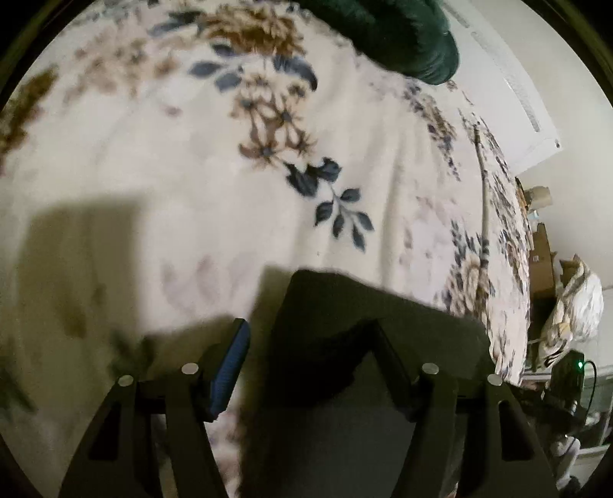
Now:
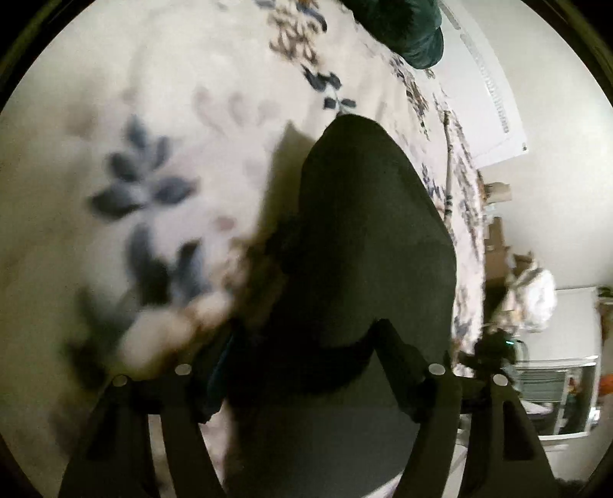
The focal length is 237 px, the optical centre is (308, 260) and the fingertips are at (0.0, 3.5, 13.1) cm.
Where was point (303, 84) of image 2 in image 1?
[287, 197]
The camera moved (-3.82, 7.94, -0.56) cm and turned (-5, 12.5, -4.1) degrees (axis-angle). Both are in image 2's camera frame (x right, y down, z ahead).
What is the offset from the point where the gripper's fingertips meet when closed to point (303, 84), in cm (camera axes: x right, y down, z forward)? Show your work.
Same point in image 1: (287, 197)
Lens distortion: too large to triangulate
Depth by eye ≈ 14.3 cm
Right of the camera ≈ -0.4 cm
Down from the camera ≈ -13.3 cm
From the fingertips = (right, down, depth) − fingertips = (-0.4, -13.3, 14.3) − (0.0, 3.5, 13.1) = (-0.4, -16.8, 1.2) cm
Between the fingers? no
